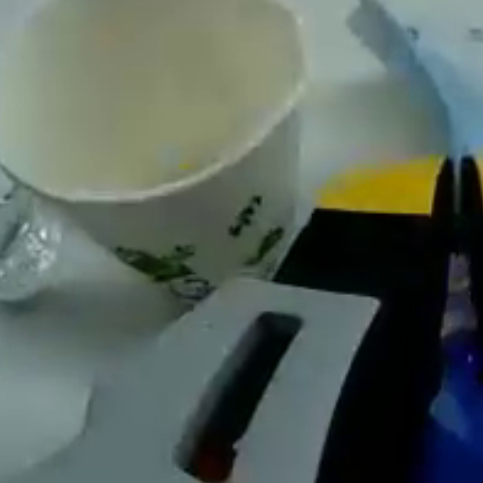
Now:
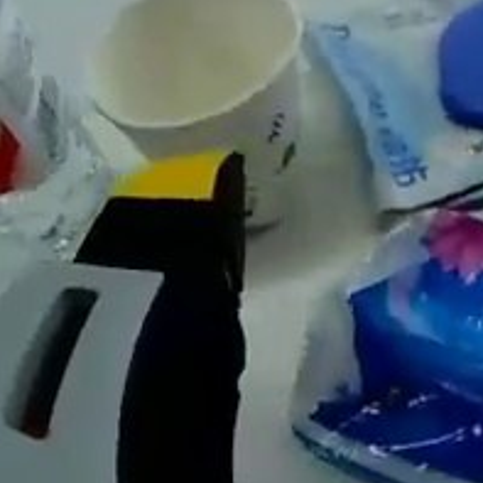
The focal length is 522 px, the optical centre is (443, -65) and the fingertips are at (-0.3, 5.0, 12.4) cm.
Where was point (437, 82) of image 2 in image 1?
out of view
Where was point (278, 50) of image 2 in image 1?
[279, 88]
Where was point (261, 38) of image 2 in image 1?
[254, 63]
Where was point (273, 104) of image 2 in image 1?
[251, 179]
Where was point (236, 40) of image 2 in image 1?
[217, 61]
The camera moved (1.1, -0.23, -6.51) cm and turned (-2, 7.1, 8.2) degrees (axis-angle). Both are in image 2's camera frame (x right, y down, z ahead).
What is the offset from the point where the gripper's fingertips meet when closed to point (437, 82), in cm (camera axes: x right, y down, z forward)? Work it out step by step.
Match in image 1: out of view, so can't triangulate
Depth by eye ~ 23.4 cm
Right of the camera = (x - centre x) * depth / focal length = (437 - 443) * 23.4 / 522 = -0.3 cm
Down from the camera = (y - centre y) * depth / focal length = (82 - (-65)) * 23.4 / 522 = 6.6 cm
Offset = (right, down, depth) - fingertips = (-0.3, 6.6, 23.4) - (-0.3, 5.0, 12.4) = (0.0, 1.6, 11.0) cm
Between the fingers? no
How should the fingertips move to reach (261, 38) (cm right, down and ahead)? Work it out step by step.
Match in image 1: (254, 63)
Lens distortion: noticeable, but triangulation still works here
Without the rotation = (254, 63) rotated by (2, -7.1, -8.2) degrees = (200, 81)
Shift in x = 200 - 261 = -61 px
Pixels from centre = 200 - 443 = -243 px
Depth = (focal length * move right - pixels from centre * move ahead) / shift = (522 * 1.1 - (-243) * (-6.51)) / (-61) = (574.2 - 1581.93) / (-61) = -1007.73 / (-61) = 16.5 cm
Right of the camera ~ -6.2 cm
Down from the camera ~ 3.4 cm
Offset = (right, down, depth) - fingertips = (-6.2, 3.4, 16.5) - (-0.3, 5.0, 12.4) = (-5.9, -1.6, 4.1) cm
Between the fingers? no
